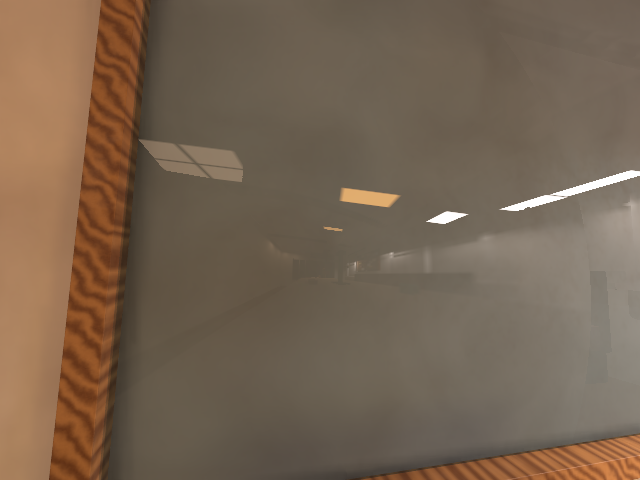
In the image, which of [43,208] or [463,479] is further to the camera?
[463,479]

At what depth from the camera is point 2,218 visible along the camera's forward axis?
72.0 centimetres

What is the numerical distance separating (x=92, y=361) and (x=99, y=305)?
114mm

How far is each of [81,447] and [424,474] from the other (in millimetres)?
858

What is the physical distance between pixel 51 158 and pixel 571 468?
1699mm

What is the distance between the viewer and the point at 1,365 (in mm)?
694

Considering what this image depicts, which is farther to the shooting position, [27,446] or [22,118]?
[22,118]

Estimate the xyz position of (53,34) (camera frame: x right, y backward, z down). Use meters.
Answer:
(-0.696, -0.783, -0.537)

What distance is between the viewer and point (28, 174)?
0.741 metres

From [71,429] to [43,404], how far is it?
7.28 inches

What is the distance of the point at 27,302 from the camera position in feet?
2.353

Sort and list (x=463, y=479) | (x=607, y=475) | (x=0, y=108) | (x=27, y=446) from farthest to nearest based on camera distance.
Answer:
(x=607, y=475) > (x=463, y=479) > (x=0, y=108) > (x=27, y=446)

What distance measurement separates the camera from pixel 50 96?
769 mm

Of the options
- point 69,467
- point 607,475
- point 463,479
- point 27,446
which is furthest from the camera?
point 607,475

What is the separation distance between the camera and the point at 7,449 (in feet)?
2.240

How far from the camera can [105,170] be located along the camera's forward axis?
26.00 inches

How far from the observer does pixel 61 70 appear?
0.780m

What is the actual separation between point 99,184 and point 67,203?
18.8 cm

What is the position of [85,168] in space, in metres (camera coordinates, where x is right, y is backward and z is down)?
(-0.509, -0.651, -0.155)

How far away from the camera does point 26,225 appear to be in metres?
0.731

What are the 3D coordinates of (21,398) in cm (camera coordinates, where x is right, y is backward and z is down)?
(-69.4, -69.8, 36.9)

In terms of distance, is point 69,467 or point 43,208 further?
point 43,208

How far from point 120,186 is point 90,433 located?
51.9 centimetres
